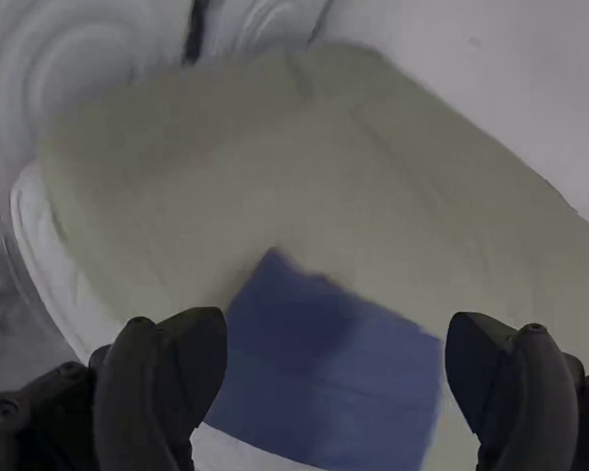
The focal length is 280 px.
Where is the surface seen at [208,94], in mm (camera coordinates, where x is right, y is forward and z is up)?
(-167, 467, 253)

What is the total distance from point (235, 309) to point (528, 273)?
1.809ft

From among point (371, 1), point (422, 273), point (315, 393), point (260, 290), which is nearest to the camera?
point (315, 393)

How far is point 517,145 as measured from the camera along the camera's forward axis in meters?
0.86

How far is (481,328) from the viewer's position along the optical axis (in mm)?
81

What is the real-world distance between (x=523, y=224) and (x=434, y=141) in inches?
12.63

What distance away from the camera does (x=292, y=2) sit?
0.72 m

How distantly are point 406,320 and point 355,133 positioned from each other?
0.38 metres

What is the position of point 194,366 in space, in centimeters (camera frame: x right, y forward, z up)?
(-3.5, 8.8, -4.5)

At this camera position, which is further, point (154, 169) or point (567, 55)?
point (567, 55)

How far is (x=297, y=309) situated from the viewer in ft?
1.01

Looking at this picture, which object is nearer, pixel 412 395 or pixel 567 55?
pixel 412 395

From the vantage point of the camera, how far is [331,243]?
14.52 inches

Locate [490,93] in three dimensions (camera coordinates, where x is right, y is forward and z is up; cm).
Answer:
(75.5, 81.4, 53.9)

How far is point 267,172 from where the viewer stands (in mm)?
406

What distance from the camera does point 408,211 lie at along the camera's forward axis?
0.45 metres

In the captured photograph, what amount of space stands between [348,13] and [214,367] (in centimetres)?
132.5

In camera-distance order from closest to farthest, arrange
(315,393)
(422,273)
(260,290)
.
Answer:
(315,393) → (260,290) → (422,273)

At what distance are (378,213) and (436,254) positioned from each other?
11.5 cm

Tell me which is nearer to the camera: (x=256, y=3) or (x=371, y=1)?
(x=256, y=3)

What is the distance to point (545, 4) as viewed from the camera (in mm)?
466

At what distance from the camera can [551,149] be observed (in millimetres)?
777

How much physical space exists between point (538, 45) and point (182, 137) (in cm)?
118.3
